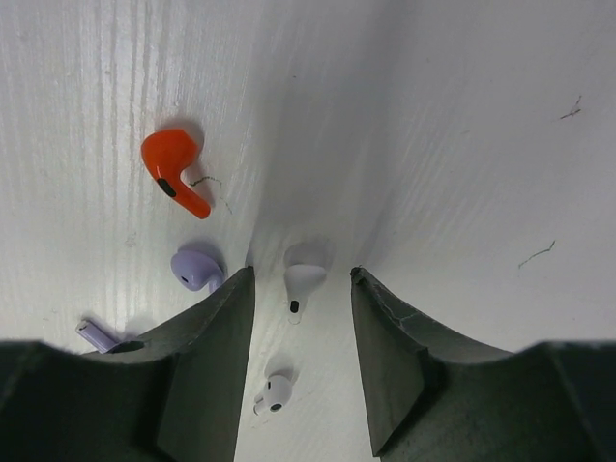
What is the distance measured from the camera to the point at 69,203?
12.9 centimetres

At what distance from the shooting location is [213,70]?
10.9 centimetres

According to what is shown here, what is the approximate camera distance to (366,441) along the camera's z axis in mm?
225

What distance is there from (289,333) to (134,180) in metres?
0.092

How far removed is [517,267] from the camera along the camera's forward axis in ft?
0.515

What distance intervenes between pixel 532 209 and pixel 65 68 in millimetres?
163

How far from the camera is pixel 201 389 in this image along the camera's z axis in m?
0.071

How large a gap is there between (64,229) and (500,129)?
0.155 meters

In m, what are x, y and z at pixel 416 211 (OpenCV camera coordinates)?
(0.040, -0.007, 0.140)

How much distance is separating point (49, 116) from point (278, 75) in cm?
7.1

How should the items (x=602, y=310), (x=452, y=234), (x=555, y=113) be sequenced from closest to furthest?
(x=555, y=113) → (x=452, y=234) → (x=602, y=310)

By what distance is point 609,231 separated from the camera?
0.150m

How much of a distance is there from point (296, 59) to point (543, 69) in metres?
0.076

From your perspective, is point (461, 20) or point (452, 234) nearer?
point (461, 20)

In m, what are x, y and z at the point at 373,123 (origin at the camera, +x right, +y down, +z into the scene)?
(0.021, -0.035, 0.121)

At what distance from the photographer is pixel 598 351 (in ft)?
0.111

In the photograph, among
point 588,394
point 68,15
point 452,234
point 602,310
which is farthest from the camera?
point 602,310

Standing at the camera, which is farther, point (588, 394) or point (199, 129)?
point (199, 129)

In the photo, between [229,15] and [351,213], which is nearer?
[229,15]

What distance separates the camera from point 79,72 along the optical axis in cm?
10.8

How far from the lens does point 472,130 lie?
12.4cm

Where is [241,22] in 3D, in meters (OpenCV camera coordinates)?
(-0.018, -0.057, 0.103)

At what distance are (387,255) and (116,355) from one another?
0.350ft
